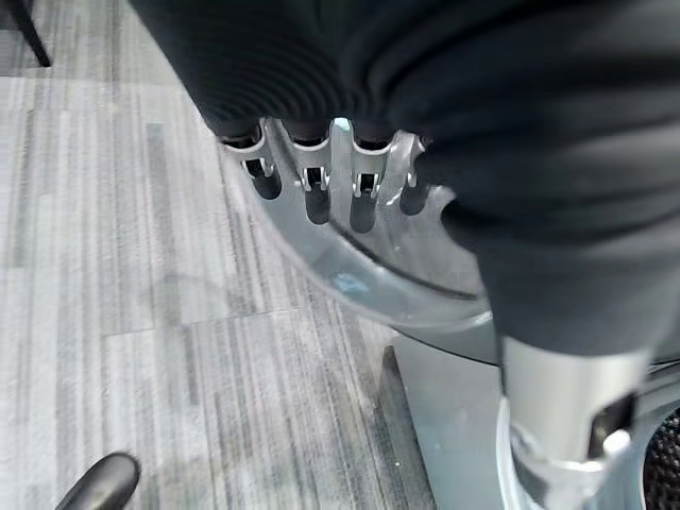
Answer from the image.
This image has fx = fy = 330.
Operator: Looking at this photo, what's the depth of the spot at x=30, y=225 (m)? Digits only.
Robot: 0.497
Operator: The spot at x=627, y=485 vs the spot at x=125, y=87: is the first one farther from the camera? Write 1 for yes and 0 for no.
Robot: 0
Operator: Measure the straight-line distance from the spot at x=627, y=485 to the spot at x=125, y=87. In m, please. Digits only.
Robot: 0.940
